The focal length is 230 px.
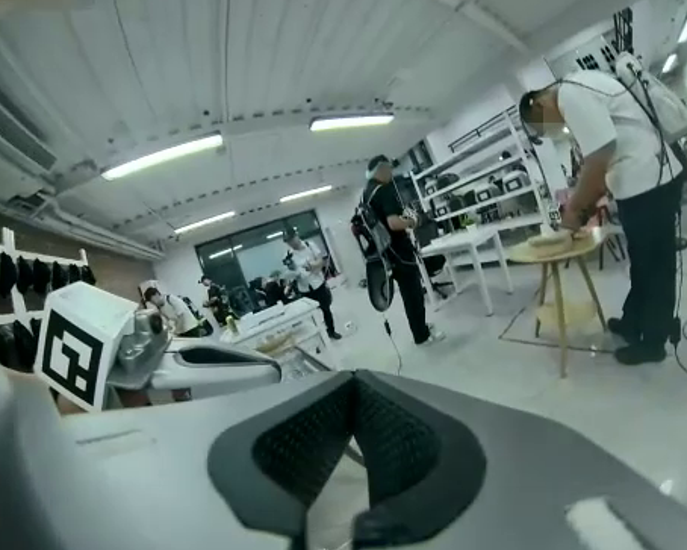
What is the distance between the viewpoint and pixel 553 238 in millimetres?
806

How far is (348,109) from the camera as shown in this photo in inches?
103.46

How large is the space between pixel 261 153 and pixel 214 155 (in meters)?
0.715

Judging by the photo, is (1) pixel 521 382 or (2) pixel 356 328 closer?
(1) pixel 521 382

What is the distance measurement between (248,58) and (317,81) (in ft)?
2.651

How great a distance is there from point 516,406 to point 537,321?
0.688 m

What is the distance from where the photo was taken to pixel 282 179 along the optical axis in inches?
167.45

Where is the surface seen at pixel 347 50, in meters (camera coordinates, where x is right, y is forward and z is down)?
(0.009, 1.582, -2.115)

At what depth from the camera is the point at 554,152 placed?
1.908 meters

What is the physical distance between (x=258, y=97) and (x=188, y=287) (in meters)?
4.601

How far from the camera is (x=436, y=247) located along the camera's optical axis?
2.249 m

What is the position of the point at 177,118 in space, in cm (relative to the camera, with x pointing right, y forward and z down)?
(-168.0, 169.0, -151.0)

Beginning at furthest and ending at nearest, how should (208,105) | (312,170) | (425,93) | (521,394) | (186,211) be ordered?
1. (312,170)
2. (186,211)
3. (425,93)
4. (208,105)
5. (521,394)

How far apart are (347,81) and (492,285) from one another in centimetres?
300.9

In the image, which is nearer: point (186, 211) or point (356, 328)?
point (356, 328)

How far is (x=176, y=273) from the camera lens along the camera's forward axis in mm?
4766

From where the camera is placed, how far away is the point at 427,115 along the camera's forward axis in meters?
3.131

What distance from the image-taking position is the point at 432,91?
2606mm

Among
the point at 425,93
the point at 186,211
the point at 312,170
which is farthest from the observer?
the point at 312,170

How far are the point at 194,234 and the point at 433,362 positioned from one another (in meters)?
5.496

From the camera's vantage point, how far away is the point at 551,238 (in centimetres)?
81.2

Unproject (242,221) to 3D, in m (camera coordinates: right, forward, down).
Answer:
(-2.312, 4.893, -1.185)

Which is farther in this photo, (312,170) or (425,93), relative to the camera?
(312,170)
